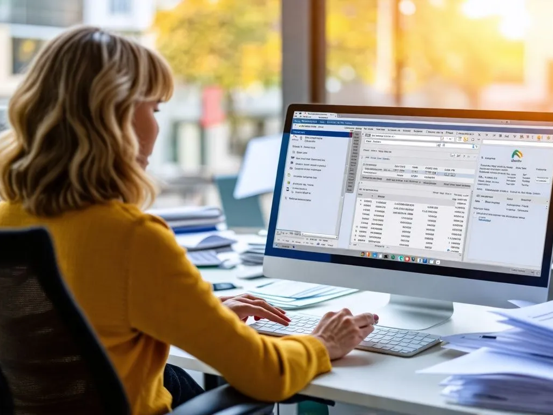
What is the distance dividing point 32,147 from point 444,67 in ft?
19.0

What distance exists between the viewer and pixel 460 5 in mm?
6160

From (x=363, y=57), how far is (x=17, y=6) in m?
3.17

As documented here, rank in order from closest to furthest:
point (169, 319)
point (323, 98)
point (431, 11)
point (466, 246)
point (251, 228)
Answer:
point (169, 319) < point (466, 246) < point (251, 228) < point (323, 98) < point (431, 11)

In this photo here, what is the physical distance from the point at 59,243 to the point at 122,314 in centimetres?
14

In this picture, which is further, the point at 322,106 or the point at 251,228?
the point at 251,228

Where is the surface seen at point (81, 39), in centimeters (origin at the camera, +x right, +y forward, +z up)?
(-29, 113, 25)

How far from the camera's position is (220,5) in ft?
27.7

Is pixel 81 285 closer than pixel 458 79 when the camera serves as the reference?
Yes

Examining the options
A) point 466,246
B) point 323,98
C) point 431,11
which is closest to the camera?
point 466,246

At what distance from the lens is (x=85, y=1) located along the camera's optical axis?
701cm

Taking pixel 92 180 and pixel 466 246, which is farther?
pixel 466 246

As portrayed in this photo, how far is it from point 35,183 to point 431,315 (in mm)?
817

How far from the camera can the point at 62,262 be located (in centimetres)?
110

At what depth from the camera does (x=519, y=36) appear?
135 inches

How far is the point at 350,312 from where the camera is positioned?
4.35 ft

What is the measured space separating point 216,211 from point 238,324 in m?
1.37

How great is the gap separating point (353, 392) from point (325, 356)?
0.10 m

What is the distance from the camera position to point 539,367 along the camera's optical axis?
1075 mm

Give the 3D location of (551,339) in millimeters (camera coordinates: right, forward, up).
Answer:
(411, 1113, -197)

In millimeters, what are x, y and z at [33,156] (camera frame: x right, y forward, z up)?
(-358, 1115, 74)

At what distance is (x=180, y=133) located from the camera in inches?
370

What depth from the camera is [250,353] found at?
109 centimetres
